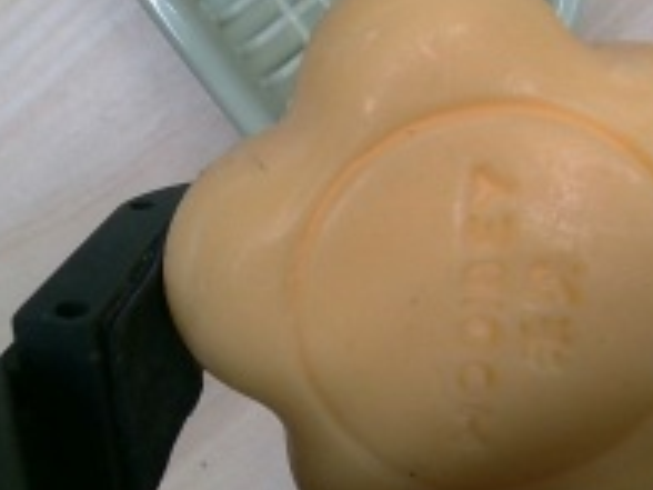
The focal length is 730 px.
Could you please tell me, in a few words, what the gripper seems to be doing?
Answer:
Handling a flower-shaped soap
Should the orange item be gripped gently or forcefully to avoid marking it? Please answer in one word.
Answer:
Gently
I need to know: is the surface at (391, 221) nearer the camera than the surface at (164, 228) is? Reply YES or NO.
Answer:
YES
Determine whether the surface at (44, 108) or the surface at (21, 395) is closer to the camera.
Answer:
the surface at (21, 395)
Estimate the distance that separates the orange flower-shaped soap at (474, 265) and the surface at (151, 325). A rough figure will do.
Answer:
~37 mm
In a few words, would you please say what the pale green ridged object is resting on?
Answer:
A light wood-look surface
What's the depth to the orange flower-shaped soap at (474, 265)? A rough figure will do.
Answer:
~68 mm
